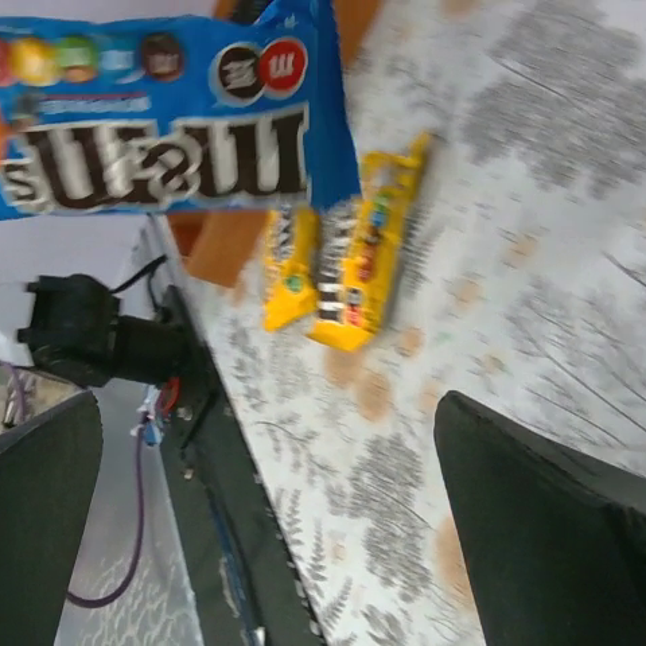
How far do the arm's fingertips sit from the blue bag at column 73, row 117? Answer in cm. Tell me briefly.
8.5 cm.
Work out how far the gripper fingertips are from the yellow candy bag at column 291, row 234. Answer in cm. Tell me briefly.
It measures 27.8 cm.
